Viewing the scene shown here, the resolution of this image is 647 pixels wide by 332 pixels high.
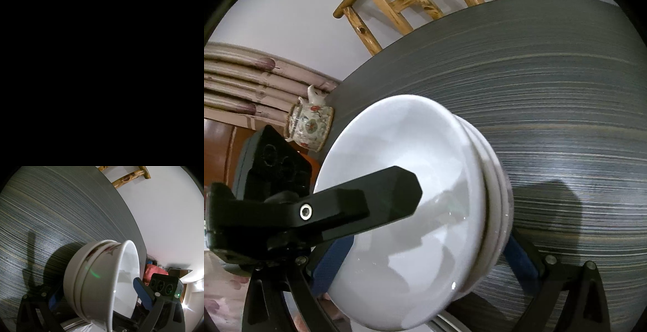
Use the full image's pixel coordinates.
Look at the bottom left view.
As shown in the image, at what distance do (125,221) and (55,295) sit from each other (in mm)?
294

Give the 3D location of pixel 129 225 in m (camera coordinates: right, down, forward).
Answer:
(0.119, -0.115, 0.294)

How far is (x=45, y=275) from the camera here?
8.4cm

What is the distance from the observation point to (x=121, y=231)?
0.775 feet

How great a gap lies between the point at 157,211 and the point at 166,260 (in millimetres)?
1031

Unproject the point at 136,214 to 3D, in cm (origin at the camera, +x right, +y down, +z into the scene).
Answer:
(28.3, -31.1, 52.4)

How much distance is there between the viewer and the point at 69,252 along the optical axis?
0.114 meters

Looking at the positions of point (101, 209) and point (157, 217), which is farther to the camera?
point (157, 217)

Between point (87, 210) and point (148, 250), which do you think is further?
point (148, 250)

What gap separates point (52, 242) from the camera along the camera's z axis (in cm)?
9.3

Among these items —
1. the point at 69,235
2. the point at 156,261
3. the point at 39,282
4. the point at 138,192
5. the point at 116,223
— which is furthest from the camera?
the point at 156,261

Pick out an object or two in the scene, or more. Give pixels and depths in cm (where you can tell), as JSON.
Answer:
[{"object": "grey striped table", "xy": [51, 217], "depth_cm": 8.5}, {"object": "red cloth", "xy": [153, 272]}]

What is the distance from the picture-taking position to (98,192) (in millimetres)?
152

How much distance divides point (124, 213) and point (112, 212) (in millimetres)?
88

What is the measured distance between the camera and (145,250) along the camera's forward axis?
586mm

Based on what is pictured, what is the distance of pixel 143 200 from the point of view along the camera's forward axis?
1.184 ft

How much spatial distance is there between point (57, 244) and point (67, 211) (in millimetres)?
56

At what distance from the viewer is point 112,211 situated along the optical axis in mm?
198
